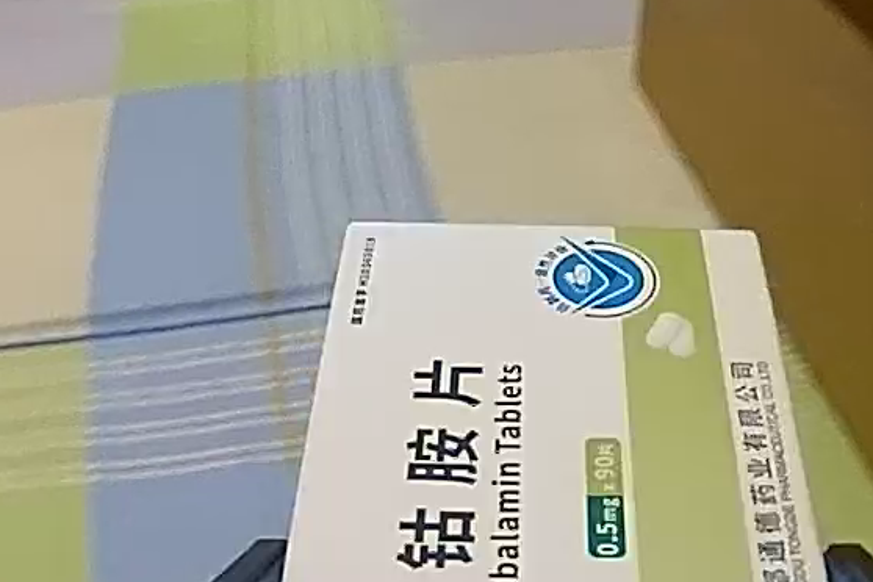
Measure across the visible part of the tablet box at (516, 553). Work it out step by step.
Physical span: about 6.7 cm
Edges: (288, 567), (814, 537)
Span in pixels = sqrt((814 - 288)^2 + (567 - 537)^2) = 527 px
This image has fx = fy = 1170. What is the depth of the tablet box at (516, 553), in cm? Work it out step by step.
Distance from the camera = focal length * physical span / span in pixels = 1170 * 6.7 / 527 = 14.9 cm
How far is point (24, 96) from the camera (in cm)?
53.3
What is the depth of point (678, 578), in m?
0.141
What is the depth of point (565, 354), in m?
0.169
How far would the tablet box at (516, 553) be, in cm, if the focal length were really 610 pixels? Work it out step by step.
Distance from the camera = focal length * physical span / span in pixels = 610 * 6.7 / 527 = 7.8 cm
